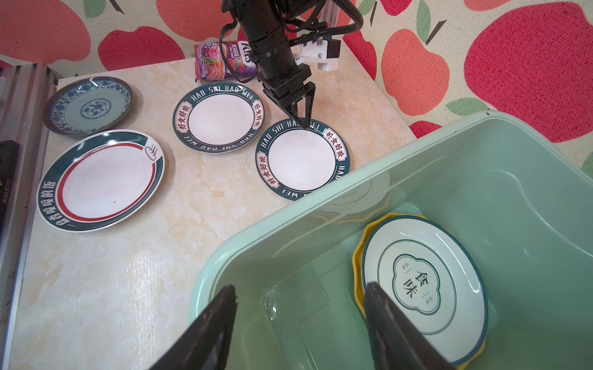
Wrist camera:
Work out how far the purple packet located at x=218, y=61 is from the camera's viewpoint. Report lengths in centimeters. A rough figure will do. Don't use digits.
Forty-eight centimetres

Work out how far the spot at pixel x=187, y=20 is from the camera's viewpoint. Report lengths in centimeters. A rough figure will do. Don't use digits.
Fifty-two centimetres

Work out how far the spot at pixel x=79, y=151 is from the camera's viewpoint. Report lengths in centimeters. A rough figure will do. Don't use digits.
Thirty-seven centimetres

